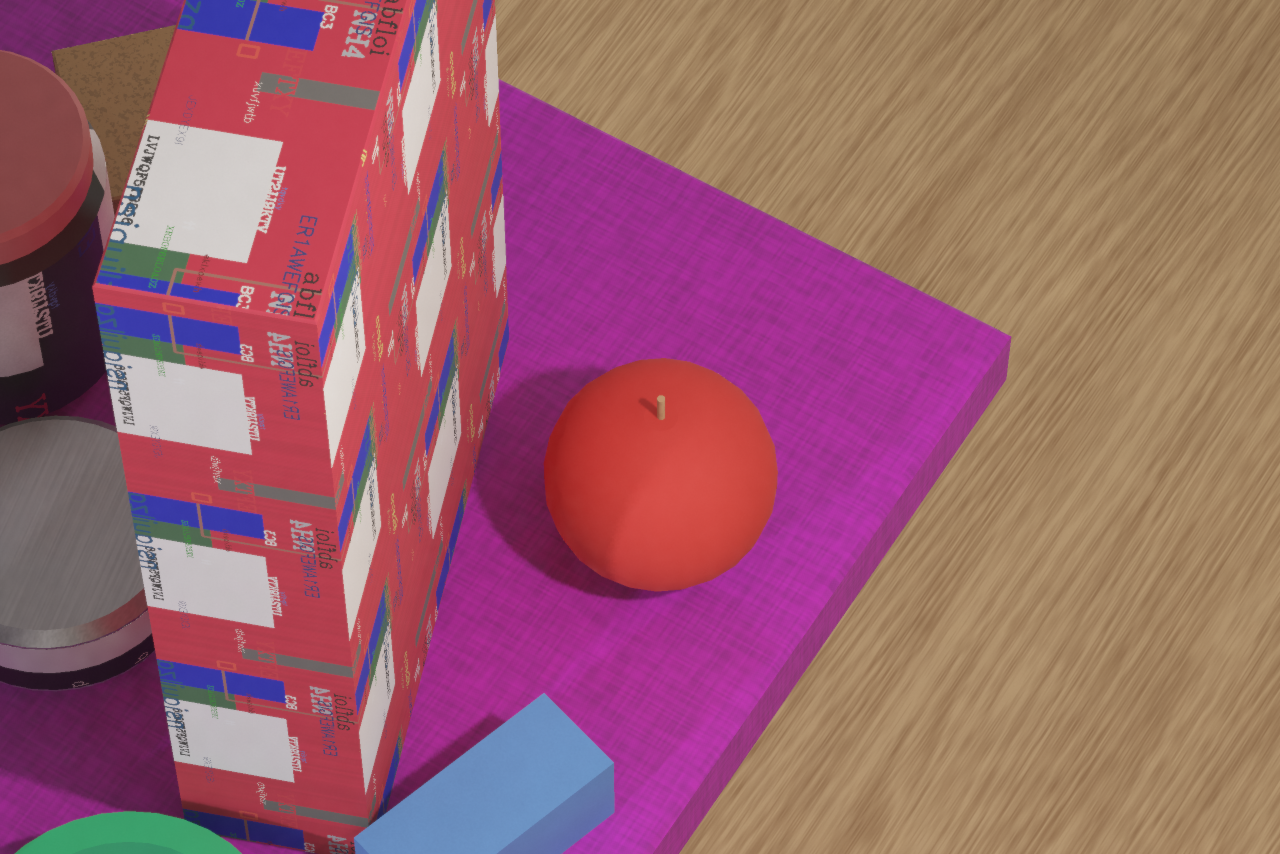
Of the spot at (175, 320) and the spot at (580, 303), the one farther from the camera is the spot at (580, 303).
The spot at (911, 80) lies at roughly 2.71 m from the camera.
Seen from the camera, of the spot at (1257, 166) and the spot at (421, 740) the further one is the spot at (1257, 166).
